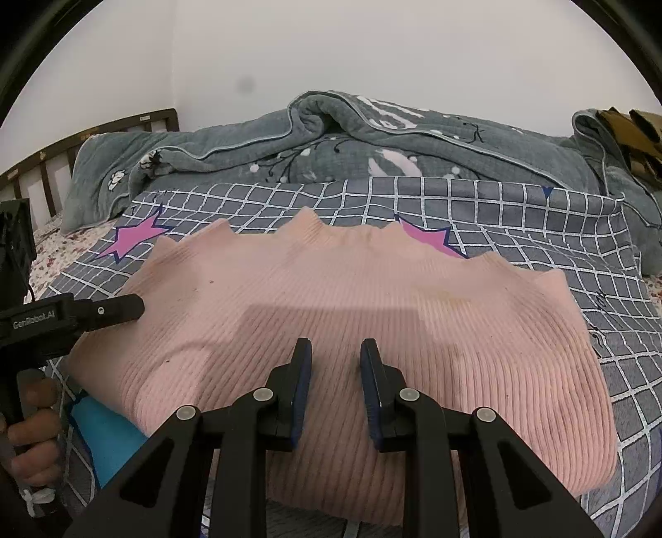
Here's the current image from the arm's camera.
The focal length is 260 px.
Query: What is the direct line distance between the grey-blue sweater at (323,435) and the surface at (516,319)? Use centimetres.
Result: I can't answer that: there isn't a grey-blue sweater in the photo.
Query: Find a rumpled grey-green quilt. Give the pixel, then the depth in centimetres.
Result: (331,140), 41.8 cm
